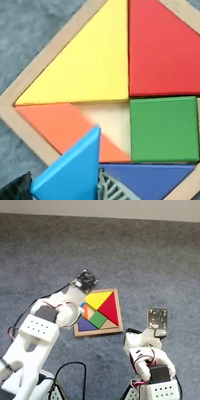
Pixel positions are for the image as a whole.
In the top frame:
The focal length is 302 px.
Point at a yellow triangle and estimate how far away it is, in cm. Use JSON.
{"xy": [90, 58], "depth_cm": 17.4}
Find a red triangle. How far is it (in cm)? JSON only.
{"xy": [176, 52], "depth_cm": 16.4}
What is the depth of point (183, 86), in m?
0.162
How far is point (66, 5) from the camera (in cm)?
18.8
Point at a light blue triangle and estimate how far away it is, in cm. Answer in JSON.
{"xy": [69, 187], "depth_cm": 11.5}
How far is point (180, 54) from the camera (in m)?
0.163
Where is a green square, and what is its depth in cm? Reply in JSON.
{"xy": [164, 129], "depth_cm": 16.3}
